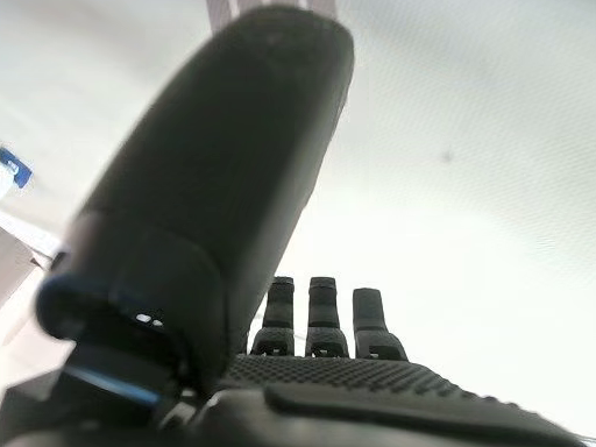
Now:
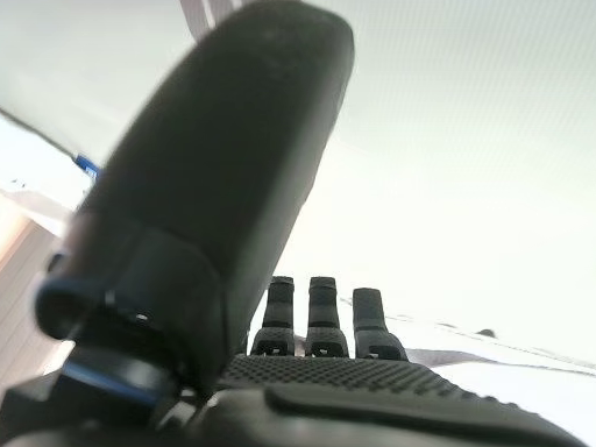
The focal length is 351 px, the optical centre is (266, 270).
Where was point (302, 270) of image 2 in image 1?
hidden
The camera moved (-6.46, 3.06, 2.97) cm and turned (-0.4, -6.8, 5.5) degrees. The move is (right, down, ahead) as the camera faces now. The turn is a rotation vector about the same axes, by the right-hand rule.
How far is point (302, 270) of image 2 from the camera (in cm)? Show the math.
Same point in image 1: hidden, so can't triangulate
Depth: about 58.4 cm
